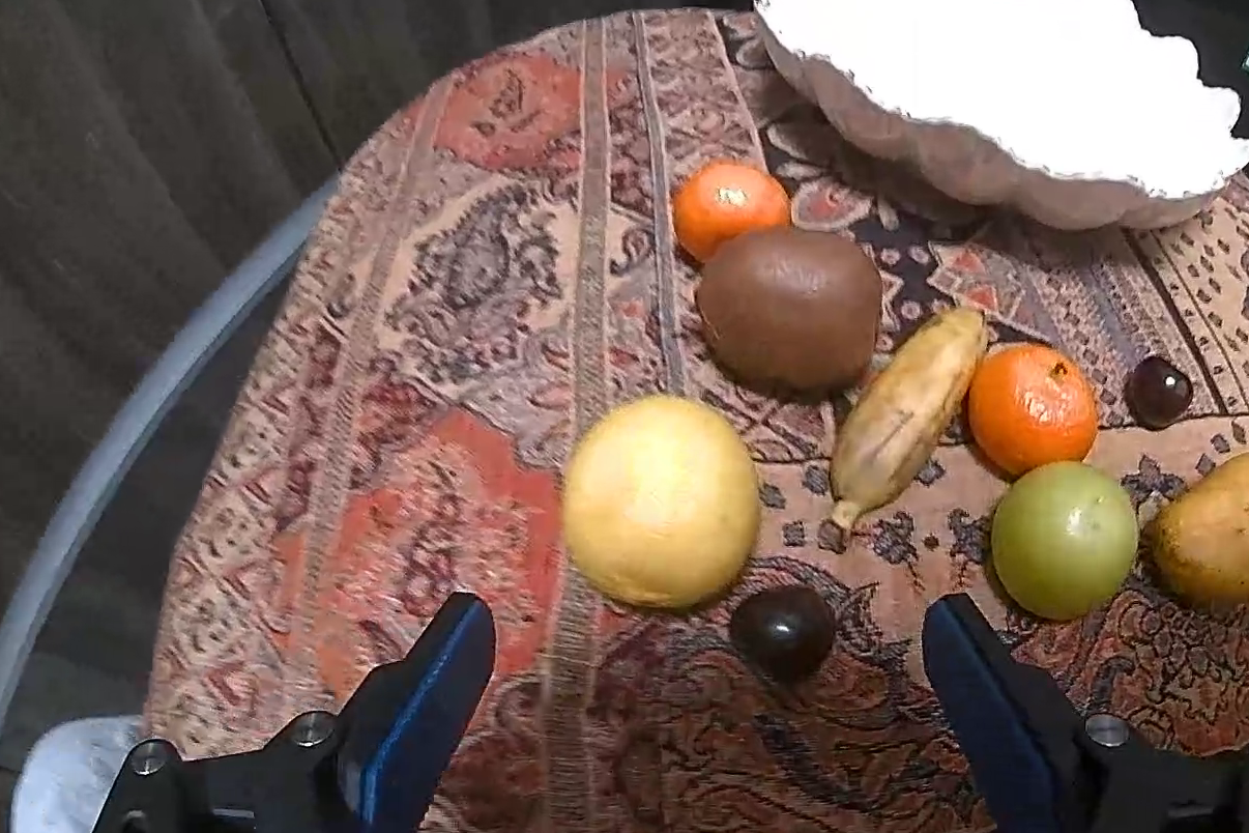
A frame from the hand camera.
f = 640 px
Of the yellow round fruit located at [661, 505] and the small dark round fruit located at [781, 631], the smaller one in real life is the small dark round fruit.
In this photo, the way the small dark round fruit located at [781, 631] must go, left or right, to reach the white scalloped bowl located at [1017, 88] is right.
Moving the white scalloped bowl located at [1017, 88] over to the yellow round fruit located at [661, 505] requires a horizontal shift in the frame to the left.
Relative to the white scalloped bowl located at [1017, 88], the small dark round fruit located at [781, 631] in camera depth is closer.
